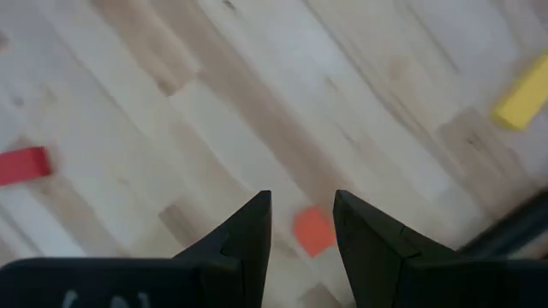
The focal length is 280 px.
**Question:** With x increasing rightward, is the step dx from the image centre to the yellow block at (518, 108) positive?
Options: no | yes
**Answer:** yes

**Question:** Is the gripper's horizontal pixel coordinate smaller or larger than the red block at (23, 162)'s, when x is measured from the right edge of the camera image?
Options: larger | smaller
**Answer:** smaller

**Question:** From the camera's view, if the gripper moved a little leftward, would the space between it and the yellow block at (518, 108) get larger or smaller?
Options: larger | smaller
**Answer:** larger

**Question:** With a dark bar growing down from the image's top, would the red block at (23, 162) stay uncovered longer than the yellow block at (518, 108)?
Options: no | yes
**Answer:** yes

